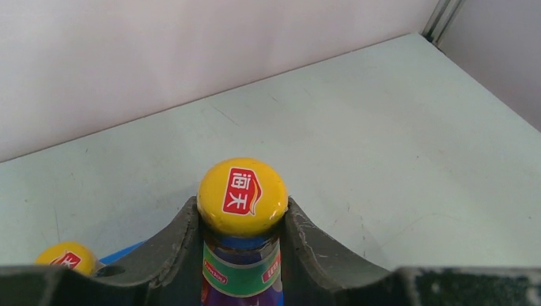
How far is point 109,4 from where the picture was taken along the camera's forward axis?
35.5 cm

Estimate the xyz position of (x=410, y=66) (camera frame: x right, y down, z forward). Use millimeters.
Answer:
(242, -151, 612)

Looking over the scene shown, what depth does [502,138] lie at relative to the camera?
0.531 meters

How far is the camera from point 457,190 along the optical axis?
0.463 meters

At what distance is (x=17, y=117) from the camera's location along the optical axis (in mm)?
388

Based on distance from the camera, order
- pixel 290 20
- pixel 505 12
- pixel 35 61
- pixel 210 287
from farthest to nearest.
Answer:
pixel 505 12, pixel 290 20, pixel 35 61, pixel 210 287

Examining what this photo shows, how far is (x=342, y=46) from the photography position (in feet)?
1.986

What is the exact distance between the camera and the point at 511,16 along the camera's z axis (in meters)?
0.585

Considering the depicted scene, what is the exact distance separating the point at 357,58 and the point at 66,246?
0.551 meters

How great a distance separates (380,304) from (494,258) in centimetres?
45.3

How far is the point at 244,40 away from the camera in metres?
0.485

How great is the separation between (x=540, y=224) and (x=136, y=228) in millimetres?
500

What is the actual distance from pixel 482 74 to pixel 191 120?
0.538 m

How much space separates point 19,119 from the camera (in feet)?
1.280

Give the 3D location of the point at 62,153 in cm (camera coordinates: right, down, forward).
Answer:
(-27.6, 0.1, 43.1)

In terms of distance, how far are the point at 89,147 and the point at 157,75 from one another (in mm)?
133

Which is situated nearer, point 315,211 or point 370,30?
point 315,211

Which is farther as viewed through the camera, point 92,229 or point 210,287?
point 92,229

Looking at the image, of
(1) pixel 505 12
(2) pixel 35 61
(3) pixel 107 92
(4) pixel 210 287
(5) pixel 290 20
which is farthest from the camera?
(1) pixel 505 12

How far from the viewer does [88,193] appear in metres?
0.402

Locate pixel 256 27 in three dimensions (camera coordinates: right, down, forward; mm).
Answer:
(-21, -175, 479)

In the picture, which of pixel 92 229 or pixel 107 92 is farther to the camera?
pixel 107 92

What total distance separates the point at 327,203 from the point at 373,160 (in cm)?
10.1
